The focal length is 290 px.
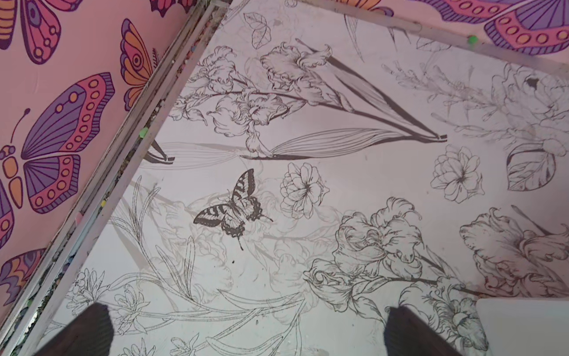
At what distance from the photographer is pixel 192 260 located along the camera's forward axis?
0.332 m

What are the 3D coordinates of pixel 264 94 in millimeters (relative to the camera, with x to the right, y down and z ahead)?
(-30, -106, 392)

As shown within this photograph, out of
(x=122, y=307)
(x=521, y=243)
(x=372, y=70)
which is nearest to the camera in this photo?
(x=122, y=307)

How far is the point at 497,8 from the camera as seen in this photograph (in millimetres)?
396

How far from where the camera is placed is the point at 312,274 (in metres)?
0.332

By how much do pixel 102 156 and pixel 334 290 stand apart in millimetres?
358

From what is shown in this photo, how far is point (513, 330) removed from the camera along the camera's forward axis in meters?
0.296

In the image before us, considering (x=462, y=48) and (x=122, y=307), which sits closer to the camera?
(x=122, y=307)

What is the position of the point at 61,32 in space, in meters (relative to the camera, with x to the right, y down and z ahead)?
(-0.236, -0.144, 0.277)

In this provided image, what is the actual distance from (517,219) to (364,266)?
0.172 metres

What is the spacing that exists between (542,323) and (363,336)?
142 millimetres

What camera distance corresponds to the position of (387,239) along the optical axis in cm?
34.4

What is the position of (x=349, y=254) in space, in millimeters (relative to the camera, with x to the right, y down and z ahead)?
(68, 76, 338)

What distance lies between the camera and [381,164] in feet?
1.206

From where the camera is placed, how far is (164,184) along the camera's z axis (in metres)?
0.355

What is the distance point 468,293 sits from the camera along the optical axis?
1.088 feet

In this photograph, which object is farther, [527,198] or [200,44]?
[200,44]

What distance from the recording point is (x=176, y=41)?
46.1 centimetres

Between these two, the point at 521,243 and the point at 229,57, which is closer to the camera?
the point at 521,243

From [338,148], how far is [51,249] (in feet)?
1.284

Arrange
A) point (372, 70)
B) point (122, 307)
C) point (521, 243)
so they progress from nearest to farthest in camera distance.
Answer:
point (122, 307), point (521, 243), point (372, 70)

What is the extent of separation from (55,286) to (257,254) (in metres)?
0.243

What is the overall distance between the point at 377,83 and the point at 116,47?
0.348 metres
